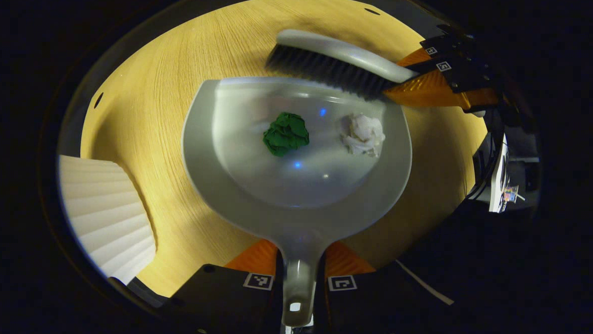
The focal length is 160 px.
Where along the depth axis is the grey dustpan at (239, 187), counting from the camera, in cm? A rough figure will do.
15
Work out how far the spot at pixel (243, 277) is from the camera's viewpoint. I need it in cm. A rough figure will do.
6
the camera and the spot at pixel (316, 91) more than 6.4 cm apart?
Yes
Give the depth of the spot at pixel (201, 235) relative to the camera. I need it in cm. A rough figure will do.
14
Depth reading at the spot at pixel (257, 171), in cm? A rough figure will do.
15
What's the distance to the spot at pixel (316, 155) from the camera position, in cm? A rough figure will do.
16
What's the range from the camera to the spot at pixel (328, 175), in cm? A rough figure will do.
16
Say the depth of the spot at pixel (355, 182). I need it in cm. A rough figure will do.
16
